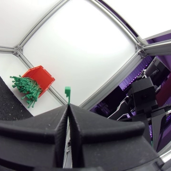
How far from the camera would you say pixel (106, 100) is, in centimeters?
approx. 198.9 cm
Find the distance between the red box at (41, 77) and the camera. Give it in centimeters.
approx. 69.4 cm
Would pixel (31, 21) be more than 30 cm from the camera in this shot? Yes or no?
yes
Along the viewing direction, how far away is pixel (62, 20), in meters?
approx. 0.711 m
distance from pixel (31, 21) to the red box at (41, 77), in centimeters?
approx. 43.7 cm
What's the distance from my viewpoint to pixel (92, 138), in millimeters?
approx. 41 mm
